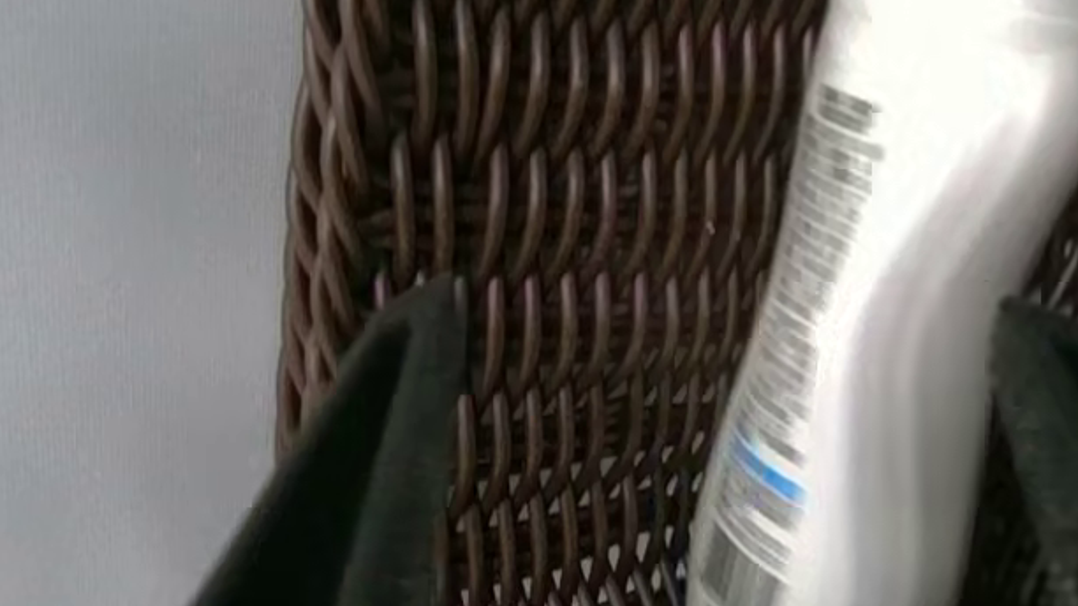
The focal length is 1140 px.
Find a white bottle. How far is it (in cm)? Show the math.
Location: (909, 300)
Edge pixels: (792, 163), (1046, 236)
Apparent size = sqrt((1046 - 792)^2 + (236 - 163)^2) = 264 px
Actual size ≈ 3.6 cm
Depth = focal length * actual size / apparent size = 1140 * 3.6 / 264 = 15.5 cm
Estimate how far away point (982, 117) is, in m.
0.144
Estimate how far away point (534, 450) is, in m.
0.187
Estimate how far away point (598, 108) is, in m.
0.167
